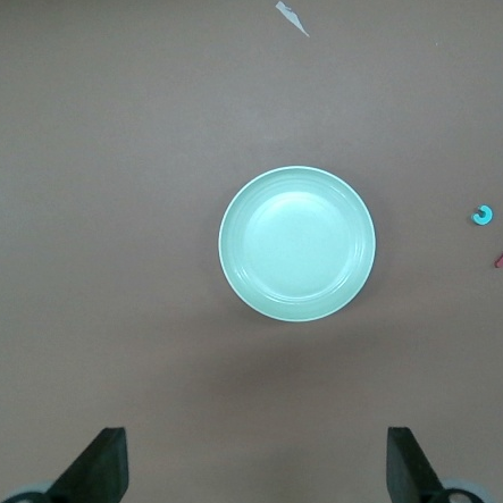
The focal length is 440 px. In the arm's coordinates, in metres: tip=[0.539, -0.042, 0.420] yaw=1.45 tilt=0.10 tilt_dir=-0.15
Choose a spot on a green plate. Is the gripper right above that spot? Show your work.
Green plate: pixel (296, 231)
Going straight down, the gripper lands at: (279, 258)
Gap right in the image ≈ 0.023 m
Gap up in the image ≈ 0.035 m
Image right, in the arm's axes = (cos(yaw), sin(yaw)) = (cos(1.45), sin(1.45)) = (0.121, 0.993)
Image up, in the arm's axes = (-sin(yaw), cos(yaw)) = (-0.993, 0.121)
Move = gap right × image right + gap up × image up = 0.023 × (0.121, 0.993) + 0.035 × (-0.993, 0.121) = (-0.032, 0.027) m
Target = tip + move = (0.539, -0.042) + (-0.032, 0.027) = (0.507, -0.015) m
Length of the move = √((-0.032)² + 0.027²) = 0.042 m
Lined up (within 0.02 m)? 0.042 ≥ 0.02, so no
